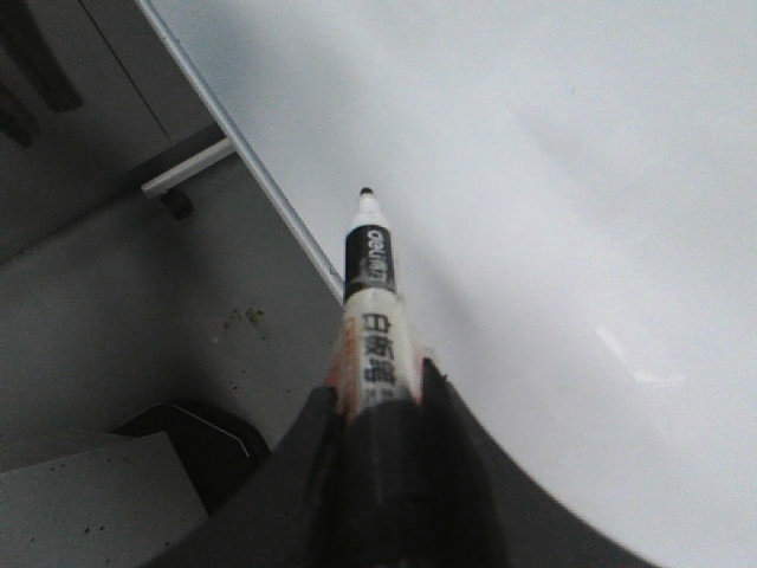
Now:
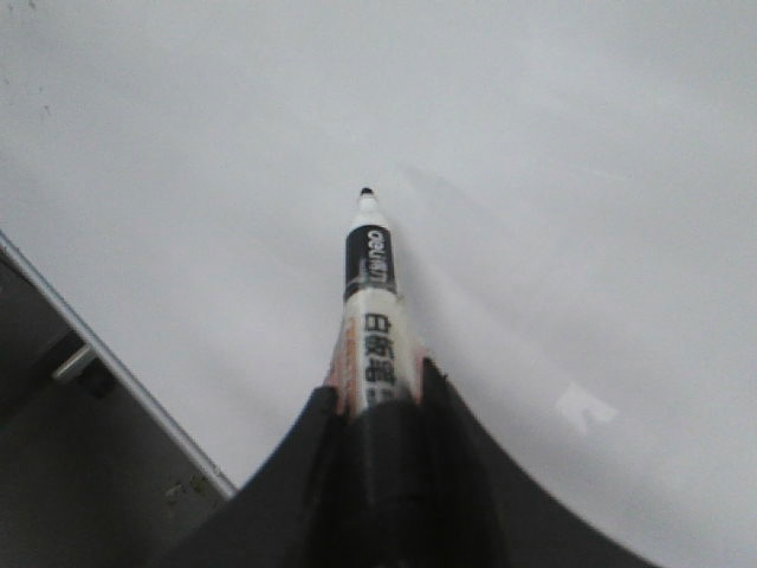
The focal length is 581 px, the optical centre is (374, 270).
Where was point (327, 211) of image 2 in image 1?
[534, 39]
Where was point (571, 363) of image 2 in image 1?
[736, 210]
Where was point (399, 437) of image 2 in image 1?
on the gripper
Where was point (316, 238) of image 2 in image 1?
[513, 65]
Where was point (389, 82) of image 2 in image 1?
out of view
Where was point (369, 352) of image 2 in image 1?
moved
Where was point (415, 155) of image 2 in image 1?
out of view
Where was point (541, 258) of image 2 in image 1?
[743, 110]
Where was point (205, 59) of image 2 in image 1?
out of view
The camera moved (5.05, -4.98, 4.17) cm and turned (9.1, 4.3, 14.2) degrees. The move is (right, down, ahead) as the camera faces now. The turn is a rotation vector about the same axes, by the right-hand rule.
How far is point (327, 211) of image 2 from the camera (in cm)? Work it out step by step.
Same point in image 1: (534, 39)
Lens distortion: small
With the camera's turn undone = (534, 39) rotated by (-9.1, -4.3, -14.2) degrees = (435, 118)
Disparity in x = 435 - 327 = 108 px
Pixels from centre = 435 - 374 = 61 px
Depth = (focal length × move right - pixels from centre × move ahead) / disparity = (581 × 5.05 - 61 × 4.17) / 108 = (2934.05 - 254.37) / 108 = 2679.68 / 108 = 24.8 cm
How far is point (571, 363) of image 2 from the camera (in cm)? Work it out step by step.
Same point in image 1: (736, 210)
Lens distortion: small
With the camera's turn undone = (736, 210) rotated by (-9.1, -4.3, -14.2) degrees = (661, 225)
Disparity in y = 225 - 363 = -138 px
Pixels from centre = 225 - 270 = -45 px
Depth = (focal length × move down - pixels from centre × move ahead) / disparity = (581 × (-4.98) - (-45) × 4.17) / (-138) = (-2893.38 - (-187.65)) / (-138) = -2705.73 / (-138) = 19.6 cm
